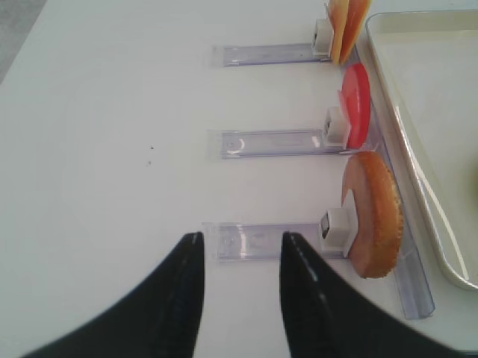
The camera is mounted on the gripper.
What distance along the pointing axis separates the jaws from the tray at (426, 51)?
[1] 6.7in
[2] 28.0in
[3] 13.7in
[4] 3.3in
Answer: 3
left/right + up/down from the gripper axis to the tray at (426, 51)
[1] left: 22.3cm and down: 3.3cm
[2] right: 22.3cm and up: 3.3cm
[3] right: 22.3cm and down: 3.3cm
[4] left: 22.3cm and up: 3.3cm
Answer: 2
